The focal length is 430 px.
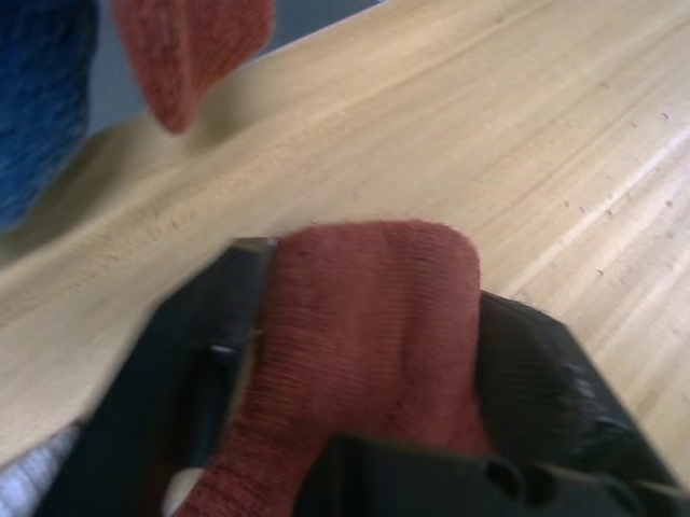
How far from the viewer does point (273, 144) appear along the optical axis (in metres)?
0.132

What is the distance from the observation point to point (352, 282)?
9.5 cm

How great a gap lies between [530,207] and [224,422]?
10.8cm

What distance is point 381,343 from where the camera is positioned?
9.1 centimetres

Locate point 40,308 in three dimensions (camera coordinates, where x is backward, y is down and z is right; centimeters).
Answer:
(-11.0, 1.3, -8.0)

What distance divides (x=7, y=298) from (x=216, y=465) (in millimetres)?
78

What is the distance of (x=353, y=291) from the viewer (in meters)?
0.094

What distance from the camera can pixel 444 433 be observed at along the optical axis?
8.6cm

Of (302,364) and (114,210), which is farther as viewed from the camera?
(114,210)

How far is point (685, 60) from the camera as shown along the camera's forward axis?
15.3 centimetres

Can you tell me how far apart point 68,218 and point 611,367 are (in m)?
0.156

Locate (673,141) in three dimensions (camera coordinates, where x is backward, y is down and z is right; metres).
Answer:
(-0.141, -0.040, 0.112)

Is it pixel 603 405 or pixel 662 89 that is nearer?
pixel 603 405

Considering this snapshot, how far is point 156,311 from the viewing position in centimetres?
6.9

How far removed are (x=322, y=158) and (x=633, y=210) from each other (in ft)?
0.325

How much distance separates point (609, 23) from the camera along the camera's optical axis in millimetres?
158

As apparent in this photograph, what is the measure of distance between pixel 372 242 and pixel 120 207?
75mm

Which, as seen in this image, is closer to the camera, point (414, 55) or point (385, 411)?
point (385, 411)

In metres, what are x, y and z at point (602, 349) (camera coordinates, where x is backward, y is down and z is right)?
(-0.116, 0.025, 0.072)

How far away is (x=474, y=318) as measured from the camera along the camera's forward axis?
0.304ft

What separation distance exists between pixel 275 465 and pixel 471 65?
5.49 inches
